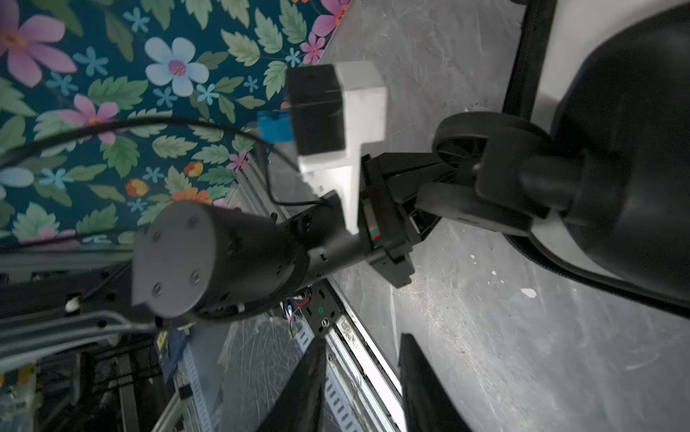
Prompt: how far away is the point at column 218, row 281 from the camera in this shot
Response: I'd say 121 mm.

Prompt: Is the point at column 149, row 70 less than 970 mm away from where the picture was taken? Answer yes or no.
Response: yes

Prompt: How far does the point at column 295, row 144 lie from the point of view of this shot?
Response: Around 112 mm.

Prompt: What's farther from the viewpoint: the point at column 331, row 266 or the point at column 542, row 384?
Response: Farther: the point at column 542, row 384

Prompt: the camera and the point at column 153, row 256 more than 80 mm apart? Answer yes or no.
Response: yes

